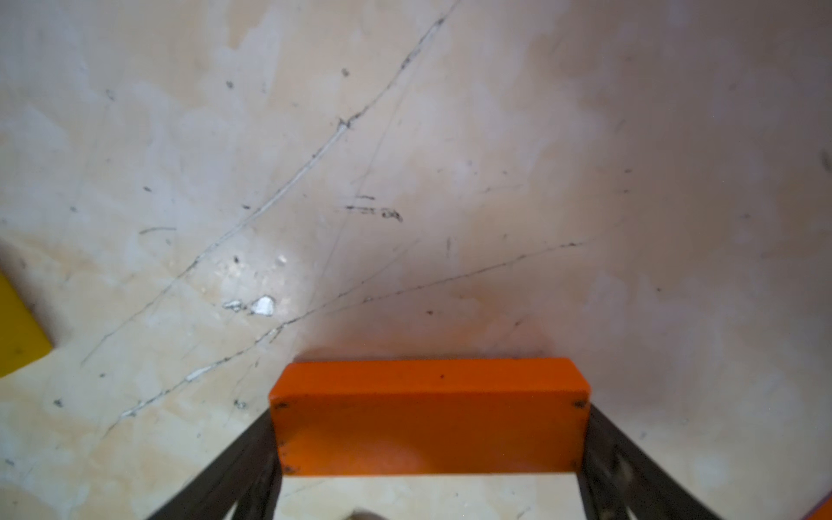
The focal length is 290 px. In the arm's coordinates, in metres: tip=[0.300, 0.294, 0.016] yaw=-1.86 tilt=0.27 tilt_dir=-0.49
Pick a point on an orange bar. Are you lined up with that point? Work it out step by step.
Orange bar: pixel (431, 416)
Where the gripper would land: (418, 423)
Offset right in the image ≈ 0.003 m
Offset up in the image ≈ 0.010 m
Image right, in the arm's axes = (cos(yaw), sin(yaw)) = (cos(-1.86), sin(-1.86)) = (-0.285, -0.958)
Image up, in the arm's axes = (-sin(yaw), cos(yaw)) = (0.958, -0.285)
Move = offset right × image right + offset up × image up = 0.003 × (-0.285, -0.958) + 0.010 × (0.958, -0.285) = (0.009, -0.006) m
New position = tip + move = (0.300, 0.294) + (0.009, -0.006) = (0.309, 0.288) m
Distance to move = √(0.009² + (-0.006)²) = 0.011 m
Lined up (within 0.02 m)? 0.011 < 0.02, so yes
